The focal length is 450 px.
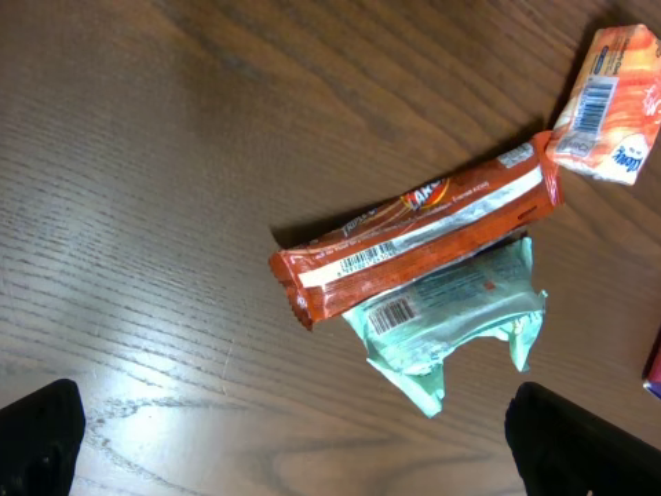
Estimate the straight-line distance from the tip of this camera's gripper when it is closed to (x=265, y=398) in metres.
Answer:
0.196

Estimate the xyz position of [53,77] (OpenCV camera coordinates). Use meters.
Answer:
(-0.126, -0.077, 0.191)

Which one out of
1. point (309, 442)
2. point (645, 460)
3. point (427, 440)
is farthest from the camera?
point (427, 440)

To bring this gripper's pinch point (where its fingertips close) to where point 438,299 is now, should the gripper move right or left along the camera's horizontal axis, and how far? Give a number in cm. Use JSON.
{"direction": "right", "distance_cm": 6.8}

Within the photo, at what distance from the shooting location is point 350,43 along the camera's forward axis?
22.6 centimetres

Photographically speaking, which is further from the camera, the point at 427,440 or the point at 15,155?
the point at 427,440

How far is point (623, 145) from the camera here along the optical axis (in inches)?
9.77

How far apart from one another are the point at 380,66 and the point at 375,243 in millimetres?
92

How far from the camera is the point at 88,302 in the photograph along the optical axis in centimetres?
22.7

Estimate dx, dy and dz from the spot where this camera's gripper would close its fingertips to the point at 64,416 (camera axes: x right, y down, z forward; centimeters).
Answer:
(-4.6, 0.1, -0.7)

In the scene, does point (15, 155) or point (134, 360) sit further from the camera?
point (134, 360)

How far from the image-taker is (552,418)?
0.084 m

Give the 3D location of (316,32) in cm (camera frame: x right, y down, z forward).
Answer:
(-0.8, -10.6, 21.9)

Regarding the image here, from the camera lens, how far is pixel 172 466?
10.81 inches

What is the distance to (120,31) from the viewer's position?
7.62 inches

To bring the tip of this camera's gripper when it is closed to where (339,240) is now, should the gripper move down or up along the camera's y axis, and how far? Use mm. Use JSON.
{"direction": "up", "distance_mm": 38}

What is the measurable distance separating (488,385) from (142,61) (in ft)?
0.989

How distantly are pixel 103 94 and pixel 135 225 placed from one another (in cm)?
6.4

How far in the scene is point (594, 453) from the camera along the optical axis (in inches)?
2.89

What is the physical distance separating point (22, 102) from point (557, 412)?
0.230 m

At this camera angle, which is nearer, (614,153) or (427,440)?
(614,153)

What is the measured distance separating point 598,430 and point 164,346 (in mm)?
223

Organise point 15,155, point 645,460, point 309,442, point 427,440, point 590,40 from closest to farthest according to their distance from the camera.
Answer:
point 645,460 → point 15,155 → point 590,40 → point 309,442 → point 427,440

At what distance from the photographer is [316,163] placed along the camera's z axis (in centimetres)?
24.0

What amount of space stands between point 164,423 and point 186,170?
0.155 metres

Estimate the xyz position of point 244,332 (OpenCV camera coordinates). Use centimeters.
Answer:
(-5.1, 5.0, 26.0)

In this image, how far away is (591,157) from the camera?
25.0 cm
